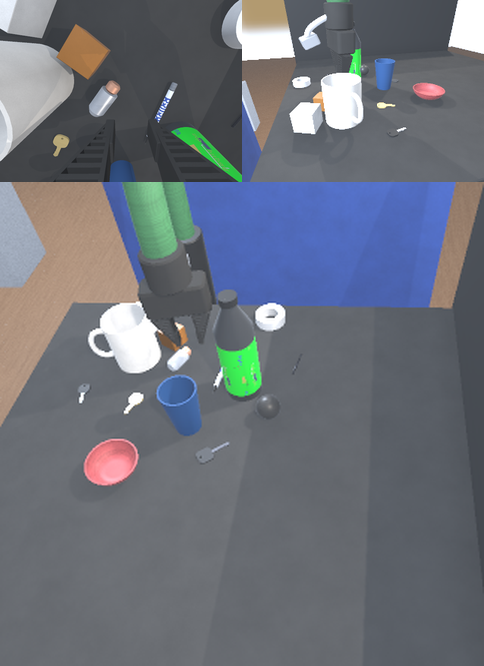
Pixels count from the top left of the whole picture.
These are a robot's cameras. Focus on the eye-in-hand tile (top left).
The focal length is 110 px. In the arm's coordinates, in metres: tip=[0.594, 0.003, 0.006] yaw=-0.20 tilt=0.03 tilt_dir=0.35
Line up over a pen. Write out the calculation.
Pen: pixel (165, 103)
Spot straight below the gripper: (127, 101)
Gap right in the image: about 0.056 m
Gap up in the image: about -0.001 m
Image right, in the arm's axes = (cos(yaw), sin(yaw)) = (cos(-0.20), sin(-0.20)) = (0.980, -0.199)
Image up, in the arm's axes = (-sin(yaw), cos(yaw)) = (0.199, 0.980)
Move = gap right * image right + gap up * image up = 0.056 * (0.980, -0.199) + (-0.001) * (0.199, 0.980) = (0.055, -0.012) m
Target = tip + move = (0.594, 0.003) + (0.055, -0.012) = (0.649, -0.009) m
Distance to move = sqrt(0.055^2 + (-0.012)^2) = 0.056 m
Lined up to begin with (within 0.02 m)? 0.056 >= 0.02, so no
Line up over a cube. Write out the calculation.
Cube: pixel (83, 52)
Spot straight below the gripper: (127, 101)
Gap right in the image: about -0.047 m
Gap up in the image: about 0.073 m
Image right, in the arm's axes = (cos(yaw), sin(yaw)) = (cos(-0.20), sin(-0.20)) = (0.980, -0.199)
Image up, in the arm's axes = (-sin(yaw), cos(yaw)) = (0.199, 0.980)
Move = gap right * image right + gap up * image up = -0.047 * (0.980, -0.199) + 0.073 * (0.199, 0.980) = (-0.032, 0.081) m
Target = tip + move = (0.594, 0.003) + (-0.032, 0.081) = (0.562, 0.084) m
Distance to move = sqrt((-0.032)^2 + 0.081^2) = 0.087 m
Lined up to begin with (within 0.02 m)? 0.087 >= 0.02, so no
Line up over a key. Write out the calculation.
Key: pixel (60, 143)
Spot straight below the gripper: (127, 101)
Gap right in the image: about -0.114 m
Gap up in the image: about -0.075 m
Image right, in the arm's axes = (cos(yaw), sin(yaw)) = (cos(-0.20), sin(-0.20)) = (0.980, -0.199)
Image up, in the arm's axes = (-sin(yaw), cos(yaw)) = (0.199, 0.980)
Move = gap right * image right + gap up * image up = -0.114 * (0.980, -0.199) + (-0.075) * (0.199, 0.980) = (-0.127, -0.051) m
Target = tip + move = (0.594, 0.003) + (-0.127, -0.051) = (0.467, -0.048) m
Distance to move = sqrt((-0.127)^2 + (-0.051)^2) = 0.137 m
Lined up to begin with (within 0.02 m)? 0.137 >= 0.02, so no
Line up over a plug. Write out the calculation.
Plug: pixel (104, 99)
Spot straight below the gripper: (127, 101)
Gap right in the image: about -0.032 m
Gap up in the image: about 0.016 m
Image right, in the arm's axes = (cos(yaw), sin(yaw)) = (cos(-0.20), sin(-0.20)) = (0.980, -0.199)
Image up, in the arm's axes = (-sin(yaw), cos(yaw)) = (0.199, 0.980)
Move = gap right * image right + gap up * image up = -0.032 * (0.980, -0.199) + 0.016 * (0.199, 0.980) = (-0.028, 0.022) m
Target = tip + move = (0.594, 0.003) + (-0.028, 0.022) = (0.566, 0.025) m
Distance to move = sqrt((-0.028)^2 + 0.022^2) = 0.036 m
Lined up to begin with (within 0.02 m)? 0.036 >= 0.02, so no
